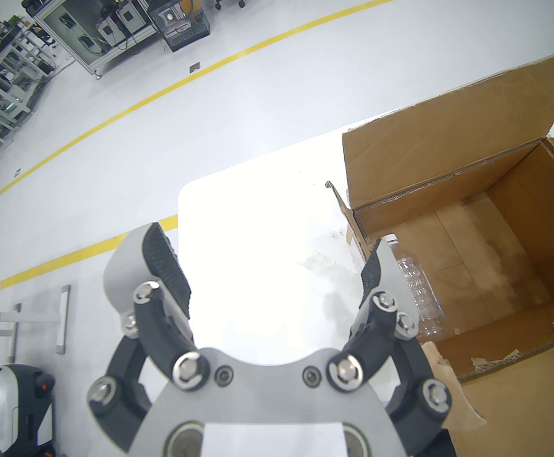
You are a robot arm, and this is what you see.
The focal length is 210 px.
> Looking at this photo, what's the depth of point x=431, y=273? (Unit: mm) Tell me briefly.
Point x=431, y=273 sits about 378 mm away.
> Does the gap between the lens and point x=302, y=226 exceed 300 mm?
yes
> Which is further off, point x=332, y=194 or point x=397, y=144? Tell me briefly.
Farther: point x=332, y=194
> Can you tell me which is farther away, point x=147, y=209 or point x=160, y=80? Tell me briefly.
point x=160, y=80
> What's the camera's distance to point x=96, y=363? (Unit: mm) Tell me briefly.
About 1189 mm.
